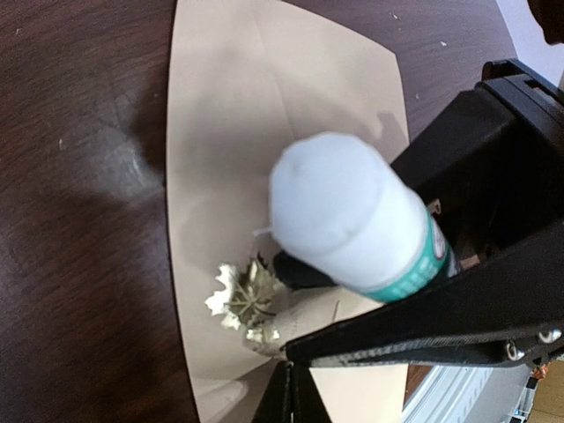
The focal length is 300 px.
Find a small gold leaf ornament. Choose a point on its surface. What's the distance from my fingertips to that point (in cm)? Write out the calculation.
Where the fingertips would meet: pixel (292, 374), depth ≈ 9.3 cm
Small gold leaf ornament: pixel (245, 300), depth ≈ 8.8 cm
Forward = object depth - fingertip depth = 8.8 - 9.3 = -0.5 cm
Right of the fingertips ≈ -1.5 cm
Down from the fingertips ≈ -2.9 cm
Total distance = √(forward² + right² + down²) = √((-0.5)² + (-1.5)² + (-2.9)²) = 3.3 cm
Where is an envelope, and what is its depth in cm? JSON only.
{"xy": [267, 75], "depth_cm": 9.1}
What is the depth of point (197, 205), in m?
0.08
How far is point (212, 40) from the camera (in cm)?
8.0
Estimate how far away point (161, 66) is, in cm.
7.2
